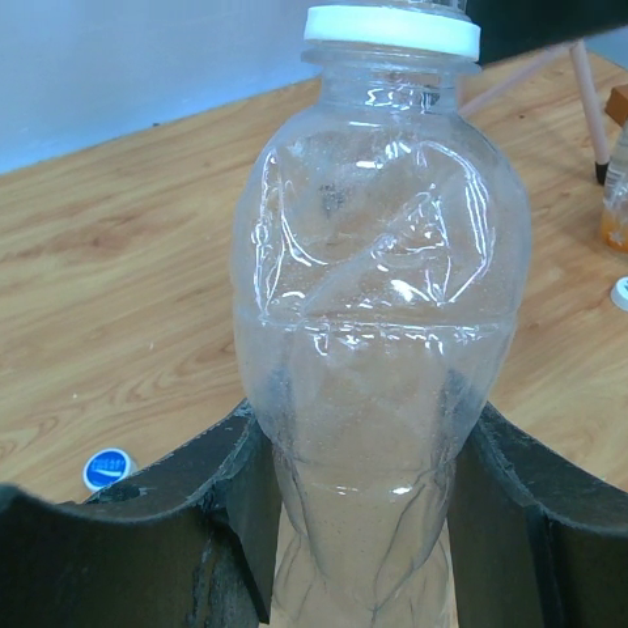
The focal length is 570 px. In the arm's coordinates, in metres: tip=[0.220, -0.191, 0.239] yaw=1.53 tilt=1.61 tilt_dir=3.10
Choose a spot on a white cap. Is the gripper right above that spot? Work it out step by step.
White cap: pixel (458, 35)
Spot straight below the gripper: (368, 385)
Gap right in the picture ≈ 0.015 m
Gap up in the picture ≈ 0.009 m
Picture right, in the arm's axes = (cos(yaw), sin(yaw)) = (cos(1.53), sin(1.53)) = (0.041, 0.999)
Picture up, in the arm's axes = (-sin(yaw), cos(yaw)) = (-0.999, 0.041)
Move = gap right × picture right + gap up × picture up = 0.015 × (0.041, 0.999) + 0.009 × (-0.999, 0.041) = (-0.008, 0.015) m
Target = tip + move = (0.220, -0.191) + (-0.008, 0.015) = (0.212, -0.176) m
Length of the move = √((-0.008)² + 0.015²) = 0.017 m
Lined up (within 0.02 m)? 0.017 < 0.02, so yes
